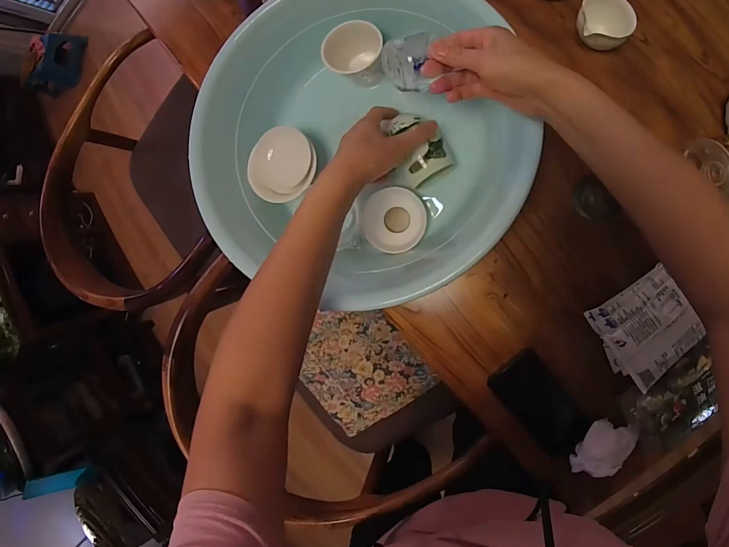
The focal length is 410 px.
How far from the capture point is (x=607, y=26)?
1.200 feet

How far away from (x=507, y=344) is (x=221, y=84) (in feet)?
1.650

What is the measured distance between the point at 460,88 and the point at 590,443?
1.615ft

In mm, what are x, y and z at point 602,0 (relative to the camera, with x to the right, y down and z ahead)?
(274, -349, 356)

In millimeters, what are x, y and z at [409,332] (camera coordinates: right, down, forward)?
(61, 80, 553)

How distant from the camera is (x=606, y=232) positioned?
450mm

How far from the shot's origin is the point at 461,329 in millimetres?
536

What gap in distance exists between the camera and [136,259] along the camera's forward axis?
1551 mm

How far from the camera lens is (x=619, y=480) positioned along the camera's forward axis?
0.458 metres

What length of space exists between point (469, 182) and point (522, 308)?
179 mm

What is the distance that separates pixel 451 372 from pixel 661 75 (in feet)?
1.743

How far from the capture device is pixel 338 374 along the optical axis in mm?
908

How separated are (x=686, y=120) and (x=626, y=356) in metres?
0.351

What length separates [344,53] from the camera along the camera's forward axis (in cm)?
51.3

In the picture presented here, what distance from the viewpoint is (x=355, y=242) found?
1.630ft

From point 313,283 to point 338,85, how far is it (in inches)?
12.80

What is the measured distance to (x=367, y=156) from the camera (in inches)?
14.71

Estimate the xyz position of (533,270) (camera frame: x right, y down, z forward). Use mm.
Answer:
(218, -5, 497)
